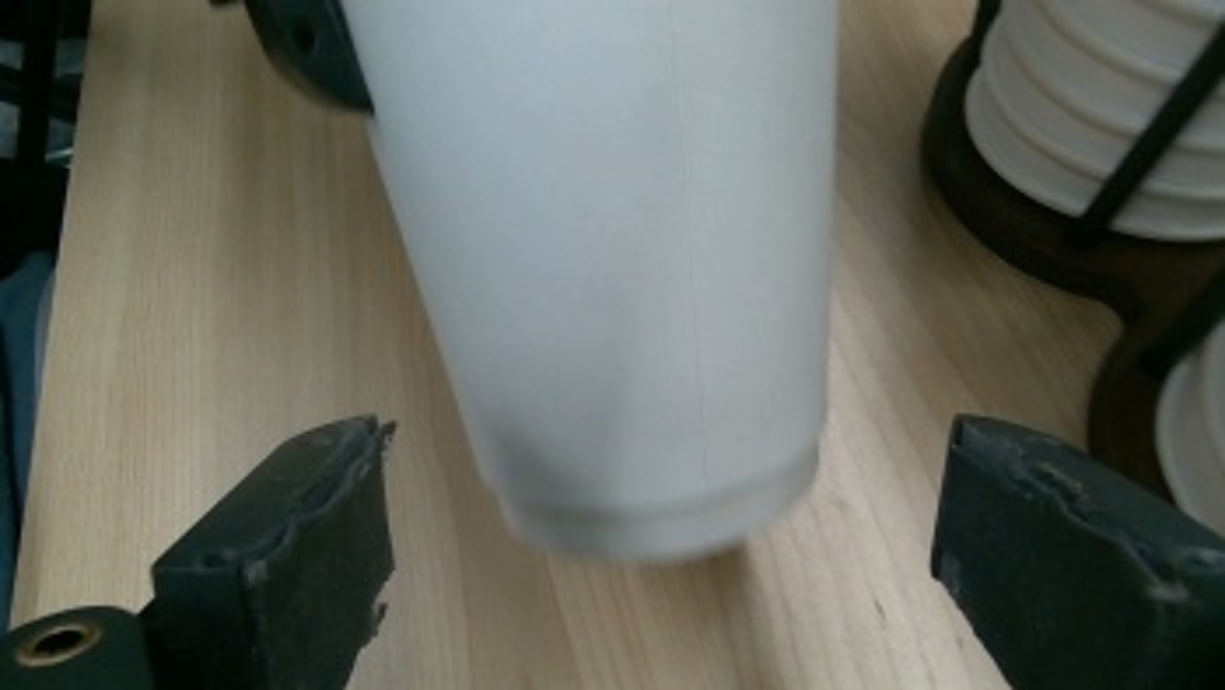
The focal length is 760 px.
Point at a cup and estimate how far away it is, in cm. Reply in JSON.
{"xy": [603, 131], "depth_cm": 9.2}
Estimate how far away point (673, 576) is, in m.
0.176
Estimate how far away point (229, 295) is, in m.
0.228
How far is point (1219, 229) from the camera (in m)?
0.178
